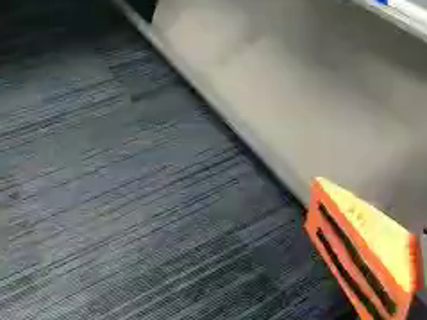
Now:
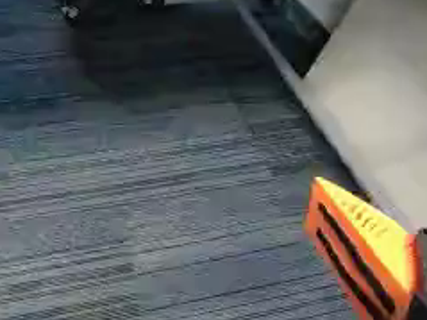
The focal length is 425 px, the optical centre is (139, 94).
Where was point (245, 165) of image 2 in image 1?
[110, 98]
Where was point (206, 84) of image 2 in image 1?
[70, 42]
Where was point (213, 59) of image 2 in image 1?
[74, 21]
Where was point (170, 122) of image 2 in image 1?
[41, 77]
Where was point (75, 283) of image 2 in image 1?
out of view
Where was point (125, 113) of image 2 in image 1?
out of view
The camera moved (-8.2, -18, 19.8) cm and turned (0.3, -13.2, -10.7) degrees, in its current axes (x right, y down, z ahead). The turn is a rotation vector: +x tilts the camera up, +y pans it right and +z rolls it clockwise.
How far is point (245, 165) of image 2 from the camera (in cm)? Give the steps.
Match in image 1: (110, 98)
Lens distortion: small
Without the rotation = (110, 98) rotated by (-0.3, 13.2, 10.7) degrees = (208, 104)
Shift in y = 104 - 165 = -61 px
Pixels from centre = 104 - 94 = 10 px
Depth = (focal length · move down - pixels from centre · move ahead) / shift = (425 · (-18) - 10 · 19.8) / (-61) = (-7650 - 198) / (-61) = -7848 / (-61) = 128.7 cm
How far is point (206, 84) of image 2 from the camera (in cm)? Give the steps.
Match in image 1: (70, 42)
Lens distortion: small
Without the rotation = (70, 42) rotated by (-0.3, 13.2, 10.7) degrees = (179, 42)
Shift in y = 42 - 84 = -42 px
Pixels from centre = 42 - 94 = -52 px
Depth = (focal length · move down - pixels from centre · move ahead) / shift = (425 · (-18) - (-52) · 19.8) / (-42) = (-7650 - (-1029.6)) / (-42) = -6620.4 / (-42) = 157.6 cm
